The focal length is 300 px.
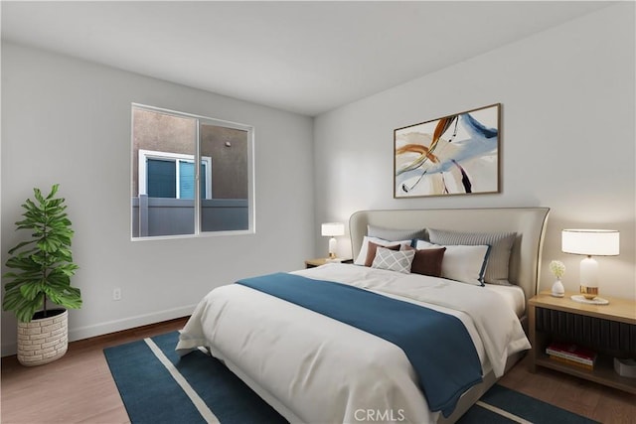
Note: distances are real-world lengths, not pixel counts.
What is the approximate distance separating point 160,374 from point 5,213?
192cm

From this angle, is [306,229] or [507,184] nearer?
[507,184]

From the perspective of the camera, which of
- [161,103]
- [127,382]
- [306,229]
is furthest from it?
[306,229]

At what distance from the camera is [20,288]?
233cm

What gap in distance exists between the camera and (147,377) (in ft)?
7.17

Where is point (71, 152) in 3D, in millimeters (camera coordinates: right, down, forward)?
(-2340, -565, 2836)

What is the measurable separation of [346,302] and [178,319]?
244 cm

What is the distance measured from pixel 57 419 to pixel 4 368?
1.11 metres

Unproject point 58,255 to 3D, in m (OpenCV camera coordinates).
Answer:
(-2.19, 0.37, 2.53)

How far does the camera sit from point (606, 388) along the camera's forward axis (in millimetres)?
2010

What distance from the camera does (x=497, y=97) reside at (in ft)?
9.27

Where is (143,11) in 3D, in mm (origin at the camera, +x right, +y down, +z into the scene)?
(-1294, -1489, 2221)

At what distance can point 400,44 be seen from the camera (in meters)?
2.70

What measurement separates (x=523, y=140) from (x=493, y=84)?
0.62 meters

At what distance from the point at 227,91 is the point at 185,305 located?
8.64 feet

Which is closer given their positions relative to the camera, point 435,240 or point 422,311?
point 422,311

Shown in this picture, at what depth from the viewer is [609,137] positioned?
7.43 feet

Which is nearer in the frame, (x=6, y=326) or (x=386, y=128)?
(x=6, y=326)

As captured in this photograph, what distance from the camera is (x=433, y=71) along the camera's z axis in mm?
3273

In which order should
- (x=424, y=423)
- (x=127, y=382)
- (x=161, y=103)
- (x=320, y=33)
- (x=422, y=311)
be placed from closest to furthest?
1. (x=424, y=423)
2. (x=422, y=311)
3. (x=127, y=382)
4. (x=320, y=33)
5. (x=161, y=103)

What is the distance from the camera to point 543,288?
2.57 meters

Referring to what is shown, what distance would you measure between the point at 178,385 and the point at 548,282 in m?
3.02

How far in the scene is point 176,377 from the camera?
2.18 meters
